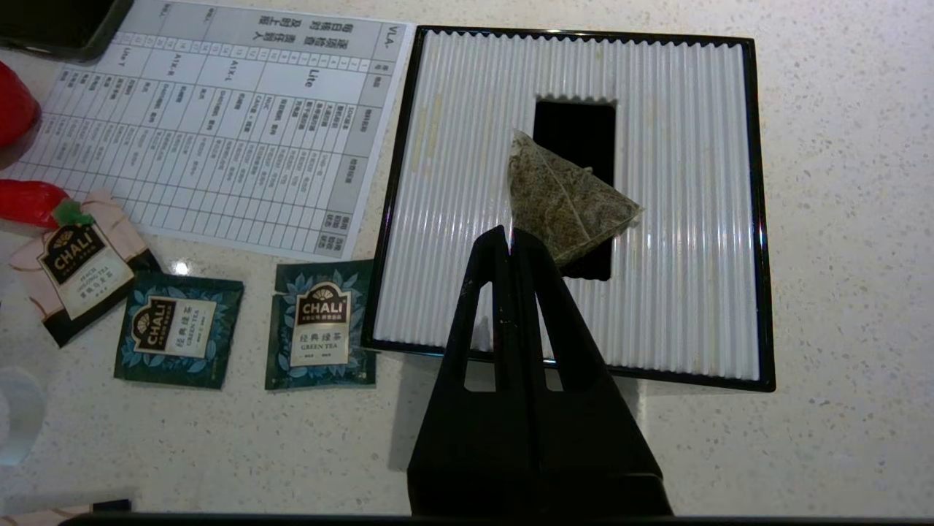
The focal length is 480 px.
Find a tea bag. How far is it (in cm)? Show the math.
Position in the image: (565, 199)
Edges: (508, 167), (604, 242)
Apparent span = sqrt((604 - 508)^2 + (242 - 167)^2) = 122 px
Physical span ≈ 4.5 cm
Depth = focal length * physical span / apparent span = 480 * 4.5 / 122 = 17.7 cm
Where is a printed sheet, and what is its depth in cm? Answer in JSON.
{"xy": [212, 125], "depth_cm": 37.9}
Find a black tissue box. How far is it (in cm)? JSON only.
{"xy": [678, 218], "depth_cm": 16.9}
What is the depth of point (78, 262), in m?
0.342
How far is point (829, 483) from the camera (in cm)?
27.2
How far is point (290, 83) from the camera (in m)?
0.385
